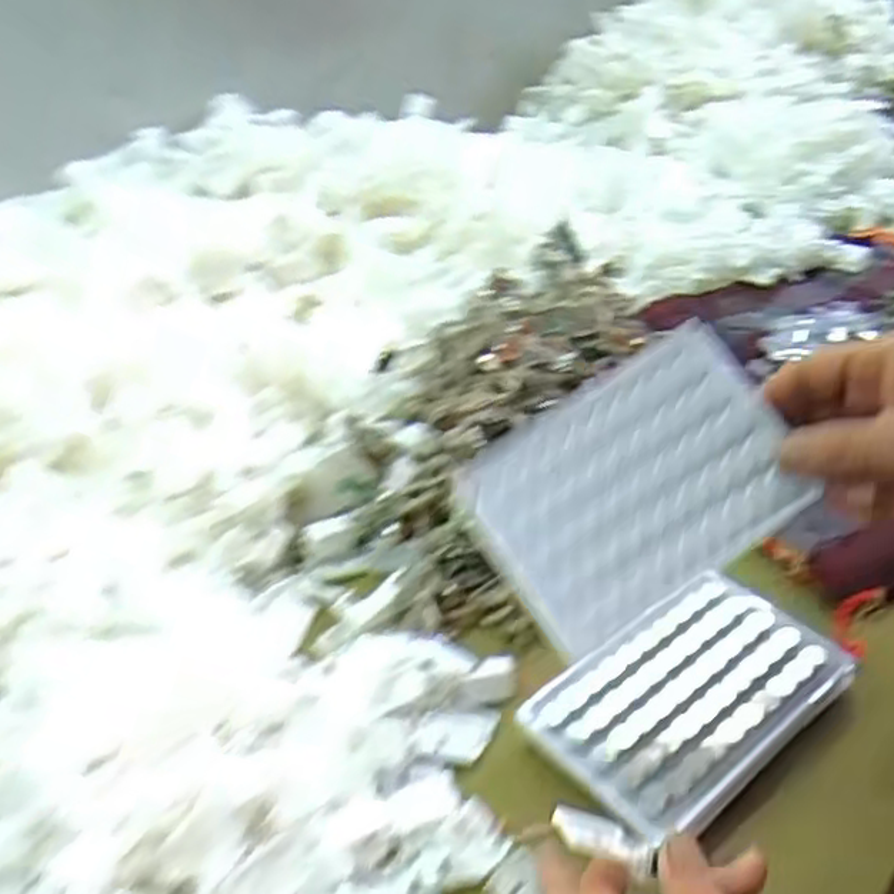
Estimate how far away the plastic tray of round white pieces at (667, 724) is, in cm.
42.8
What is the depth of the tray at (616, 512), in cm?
39.0
